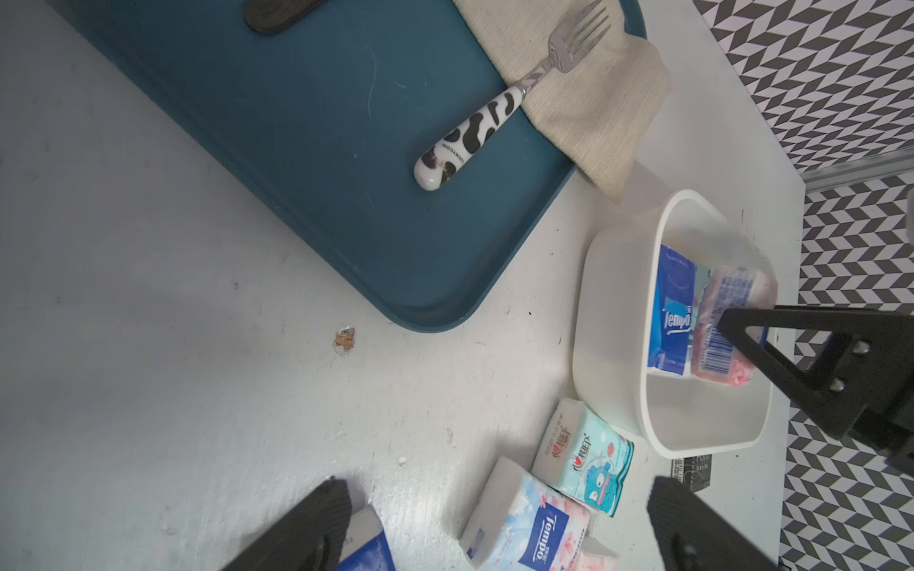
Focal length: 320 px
Prompt: Splitting the photo down the middle, which half would be safe to throw away if the part of the blue tray @ (x=319, y=108) is needed, right or left?
Response: right

Prompt: A person stands in front of the camera, facing it. Which of their hands, left or right, is nearer to the blue tray @ (x=319, y=108)?
Response: right

